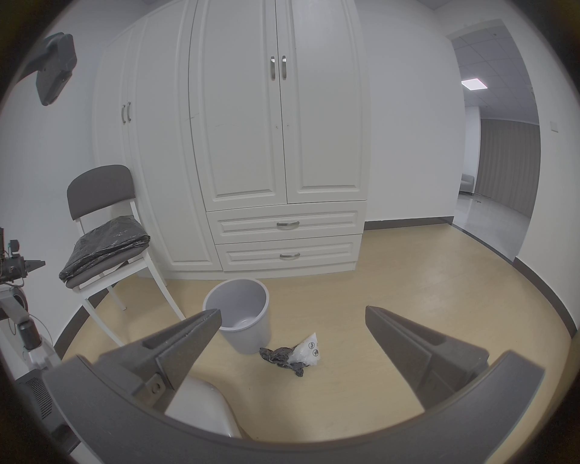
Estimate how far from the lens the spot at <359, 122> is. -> Around 56.1 centimeters
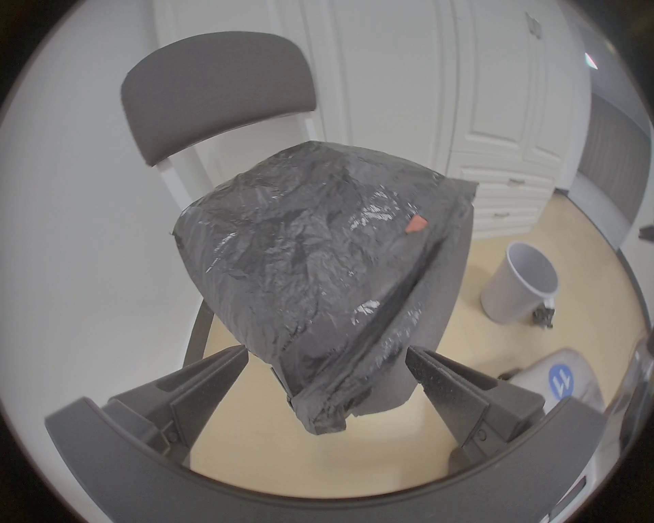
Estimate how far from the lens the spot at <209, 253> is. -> Around 19.0 centimeters
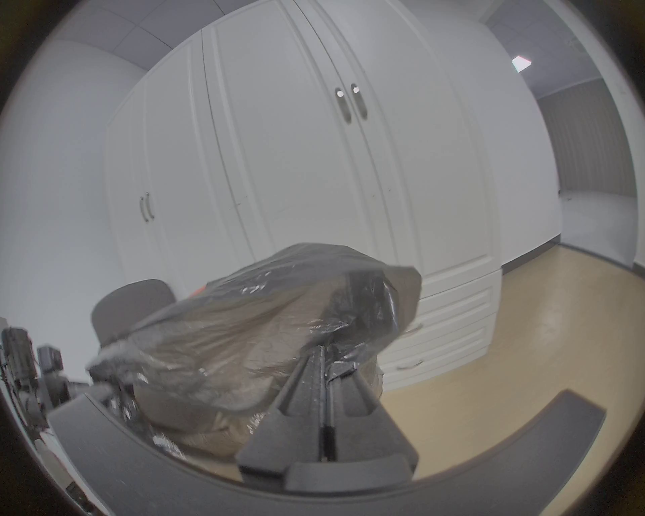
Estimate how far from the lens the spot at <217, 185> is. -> Around 44.8 centimeters
